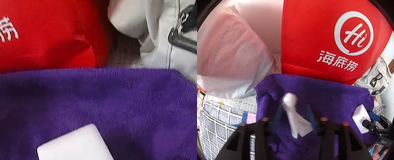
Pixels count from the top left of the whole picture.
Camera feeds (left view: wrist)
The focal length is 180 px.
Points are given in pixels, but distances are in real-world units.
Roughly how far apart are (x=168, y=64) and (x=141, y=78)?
27mm

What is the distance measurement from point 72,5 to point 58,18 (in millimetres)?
17

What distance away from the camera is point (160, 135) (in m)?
0.126

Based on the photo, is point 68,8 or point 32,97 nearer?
point 68,8

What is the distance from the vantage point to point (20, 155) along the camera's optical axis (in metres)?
0.156

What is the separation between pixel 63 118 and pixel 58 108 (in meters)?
0.015

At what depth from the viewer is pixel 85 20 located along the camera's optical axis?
0.159 m

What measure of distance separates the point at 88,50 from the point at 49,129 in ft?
0.287

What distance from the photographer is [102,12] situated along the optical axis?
0.627 feet

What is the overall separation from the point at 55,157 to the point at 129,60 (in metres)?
0.148

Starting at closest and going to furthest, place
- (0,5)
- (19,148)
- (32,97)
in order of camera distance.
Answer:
(0,5) < (19,148) < (32,97)

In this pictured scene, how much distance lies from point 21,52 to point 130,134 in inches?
5.58

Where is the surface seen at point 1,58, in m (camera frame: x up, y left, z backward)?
(0.032, 0.116, -0.196)

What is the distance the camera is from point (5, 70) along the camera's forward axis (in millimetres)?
213

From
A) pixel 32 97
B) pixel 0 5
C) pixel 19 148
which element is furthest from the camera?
pixel 32 97

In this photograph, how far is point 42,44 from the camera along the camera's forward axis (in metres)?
0.171

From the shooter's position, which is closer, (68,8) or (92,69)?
(68,8)

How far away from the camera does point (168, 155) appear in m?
0.109

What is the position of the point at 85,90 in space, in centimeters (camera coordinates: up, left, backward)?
(-1.0, 1.3, -17.3)

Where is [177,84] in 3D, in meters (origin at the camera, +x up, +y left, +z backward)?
(-0.001, -0.064, -0.136)

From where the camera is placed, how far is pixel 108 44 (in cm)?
21.7

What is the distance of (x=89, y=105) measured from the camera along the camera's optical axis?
17.3 cm
